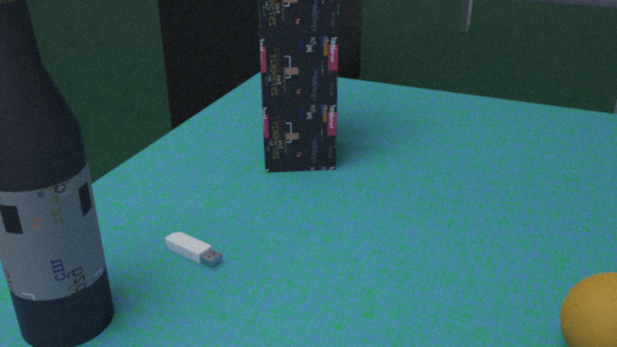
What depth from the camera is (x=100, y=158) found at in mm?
2294

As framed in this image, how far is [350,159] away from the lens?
2.111ft

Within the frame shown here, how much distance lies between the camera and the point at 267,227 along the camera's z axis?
0.530m

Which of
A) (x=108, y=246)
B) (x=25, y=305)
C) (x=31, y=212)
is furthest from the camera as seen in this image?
(x=108, y=246)

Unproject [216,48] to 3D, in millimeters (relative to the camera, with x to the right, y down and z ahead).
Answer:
(-249, -339, 1713)

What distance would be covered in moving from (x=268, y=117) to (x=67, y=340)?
273mm

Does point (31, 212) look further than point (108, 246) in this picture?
No

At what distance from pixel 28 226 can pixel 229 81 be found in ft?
4.638

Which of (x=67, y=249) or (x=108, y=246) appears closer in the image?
(x=67, y=249)

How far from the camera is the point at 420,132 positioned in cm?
70.3

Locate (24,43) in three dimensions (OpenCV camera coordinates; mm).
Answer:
(-149, -68, 333)

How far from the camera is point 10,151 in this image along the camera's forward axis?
13.29 inches

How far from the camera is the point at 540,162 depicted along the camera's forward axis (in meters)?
0.636

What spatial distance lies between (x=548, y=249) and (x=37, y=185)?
37.6cm

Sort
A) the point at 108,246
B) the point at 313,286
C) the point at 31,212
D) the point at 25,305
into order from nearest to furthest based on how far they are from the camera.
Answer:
the point at 31,212 → the point at 25,305 → the point at 313,286 → the point at 108,246

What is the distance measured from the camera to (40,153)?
13.51 inches

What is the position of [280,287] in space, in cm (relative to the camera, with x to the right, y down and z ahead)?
(-2.0, 8.3, 45.8)

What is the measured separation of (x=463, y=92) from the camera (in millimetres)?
2891

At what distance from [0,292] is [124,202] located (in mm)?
139

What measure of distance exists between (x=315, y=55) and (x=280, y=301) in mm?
233

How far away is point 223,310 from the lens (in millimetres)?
436

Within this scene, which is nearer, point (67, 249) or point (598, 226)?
point (67, 249)

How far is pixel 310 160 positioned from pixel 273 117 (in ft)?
0.188
